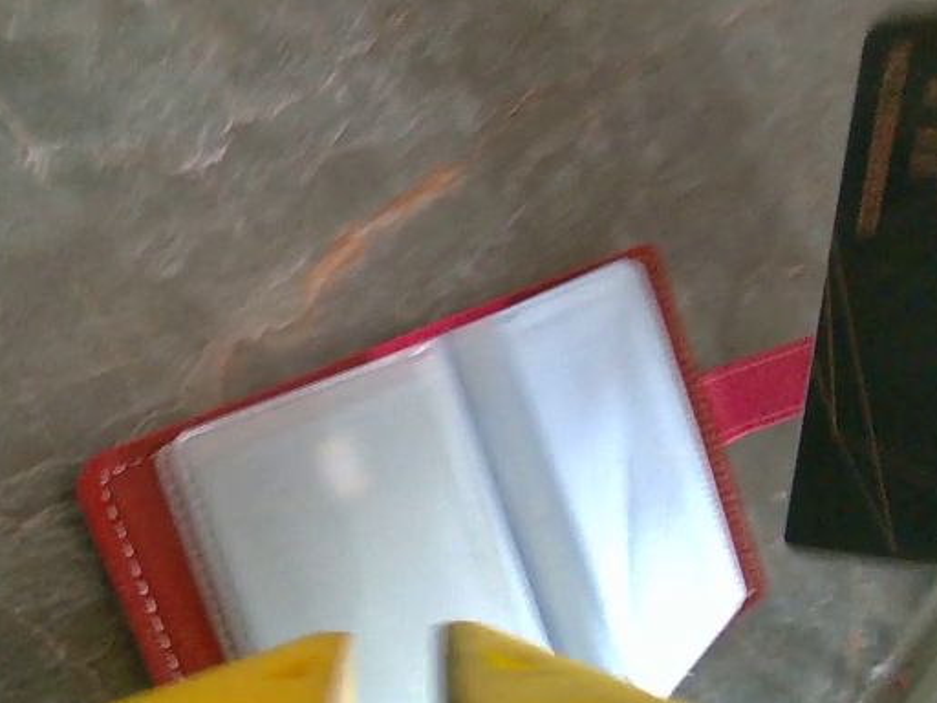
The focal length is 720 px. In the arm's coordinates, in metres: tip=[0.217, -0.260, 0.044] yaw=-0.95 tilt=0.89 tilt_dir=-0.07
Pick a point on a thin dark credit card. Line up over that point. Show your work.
Thin dark credit card: at (895, 288)
Going straight down, the gripper lands at: (265, 636)
Error right in the picture ≈ 0.064 m
Error up in the picture ≈ 0.052 m
Picture right, in the arm's axes = (cos(yaw), sin(yaw)) = (cos(-0.95), sin(-0.95)) = (0.582, -0.813)
Picture up, in the arm's axes = (-sin(yaw), cos(yaw)) = (0.813, 0.582)
Move = error right × picture right + error up × picture up = 0.064 × (0.582, -0.813) + 0.052 × (0.813, 0.582) = (0.080, -0.022) m
Goal = tip + move = (0.217, -0.260) + (0.080, -0.022) = (0.297, -0.282) m
Distance to move = √(0.080² + (-0.022)²) = 0.083 m
Lined up to begin with (within 0.02 m)? 0.083 ≥ 0.02, so no
